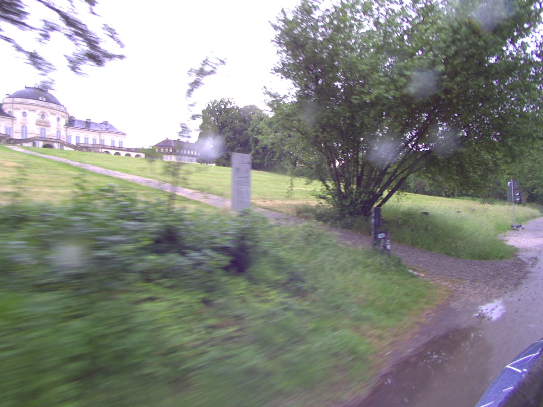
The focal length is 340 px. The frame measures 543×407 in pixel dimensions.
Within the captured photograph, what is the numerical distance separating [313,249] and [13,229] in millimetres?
4989

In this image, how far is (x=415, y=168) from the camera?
11879 mm

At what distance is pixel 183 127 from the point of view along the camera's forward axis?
18.6 ft

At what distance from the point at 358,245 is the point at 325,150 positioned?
15.5ft

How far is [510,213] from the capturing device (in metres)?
23.7

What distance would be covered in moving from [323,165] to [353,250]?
567 cm

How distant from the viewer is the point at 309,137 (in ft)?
34.8

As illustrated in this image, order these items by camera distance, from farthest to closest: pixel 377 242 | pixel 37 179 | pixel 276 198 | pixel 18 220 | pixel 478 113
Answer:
pixel 276 198 → pixel 37 179 → pixel 478 113 → pixel 377 242 → pixel 18 220

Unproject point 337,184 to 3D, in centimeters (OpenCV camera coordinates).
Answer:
(215, -59, 1116)

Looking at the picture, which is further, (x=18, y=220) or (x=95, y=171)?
(x=95, y=171)

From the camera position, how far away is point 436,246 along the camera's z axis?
9720 mm

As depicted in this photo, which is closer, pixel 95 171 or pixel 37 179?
pixel 37 179

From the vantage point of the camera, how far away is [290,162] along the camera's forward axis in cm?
1287

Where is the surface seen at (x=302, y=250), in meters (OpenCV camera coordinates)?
(0.62, 0.89, 6.75)

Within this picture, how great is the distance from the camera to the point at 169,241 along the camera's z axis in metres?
5.21

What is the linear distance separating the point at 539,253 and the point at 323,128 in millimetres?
7084

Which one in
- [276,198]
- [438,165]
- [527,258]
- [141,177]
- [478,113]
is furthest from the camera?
[141,177]

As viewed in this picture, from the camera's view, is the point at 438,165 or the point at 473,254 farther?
the point at 438,165

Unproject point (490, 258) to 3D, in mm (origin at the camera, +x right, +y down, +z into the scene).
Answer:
(5682, 1371, 9226)

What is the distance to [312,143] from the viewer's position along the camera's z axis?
11.0m

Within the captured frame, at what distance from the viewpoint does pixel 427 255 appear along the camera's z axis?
26.8 ft

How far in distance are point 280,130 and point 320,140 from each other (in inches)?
86.2

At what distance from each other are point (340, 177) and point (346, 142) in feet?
6.91
